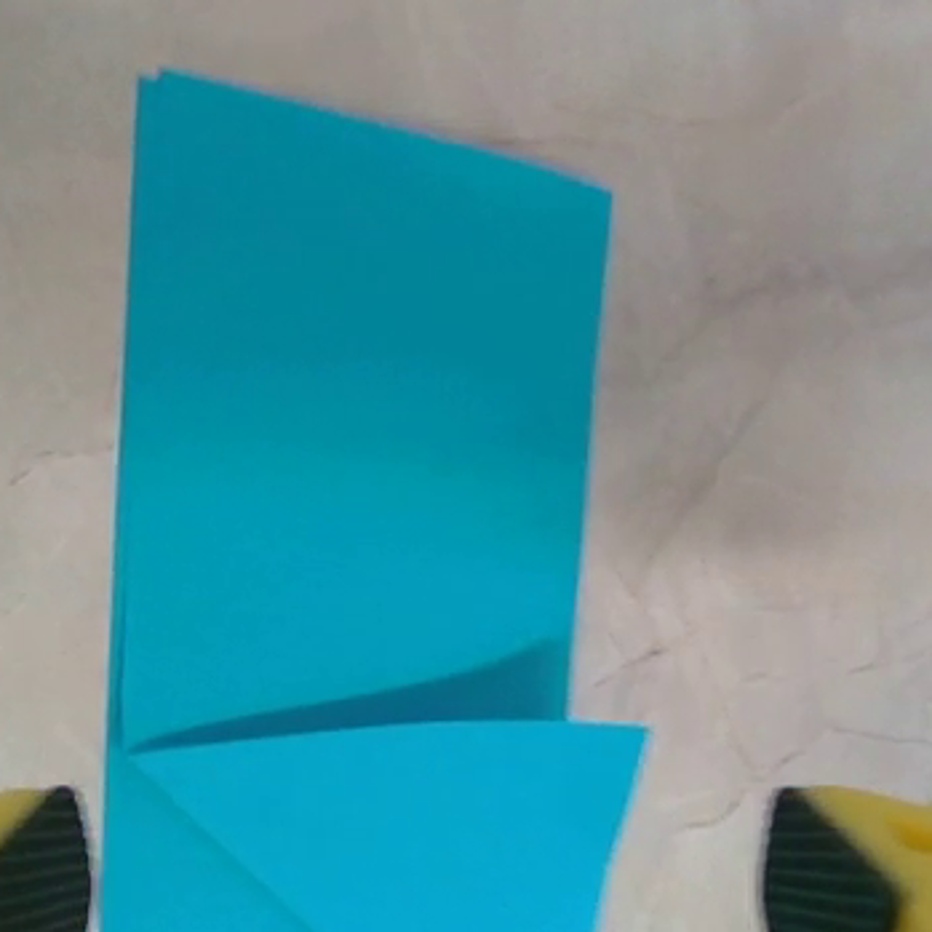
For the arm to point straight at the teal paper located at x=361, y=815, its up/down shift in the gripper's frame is 6.7 cm down.
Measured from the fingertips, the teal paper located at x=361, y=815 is 9.6 cm away.
